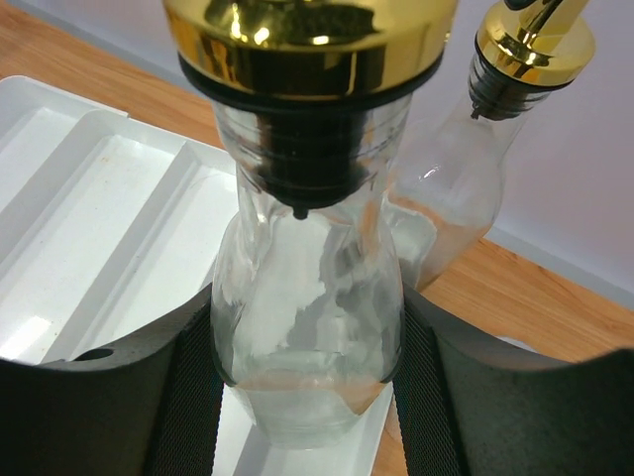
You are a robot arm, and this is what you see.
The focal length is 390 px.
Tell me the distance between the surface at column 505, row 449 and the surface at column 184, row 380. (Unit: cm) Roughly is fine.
7 cm.
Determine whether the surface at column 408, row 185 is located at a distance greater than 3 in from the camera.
Yes.
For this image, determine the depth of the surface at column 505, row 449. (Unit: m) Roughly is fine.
0.06 m.
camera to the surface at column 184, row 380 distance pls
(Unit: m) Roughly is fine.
0.09 m.
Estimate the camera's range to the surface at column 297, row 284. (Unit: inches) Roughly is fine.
3 in.
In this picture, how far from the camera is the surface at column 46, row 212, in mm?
356 mm.
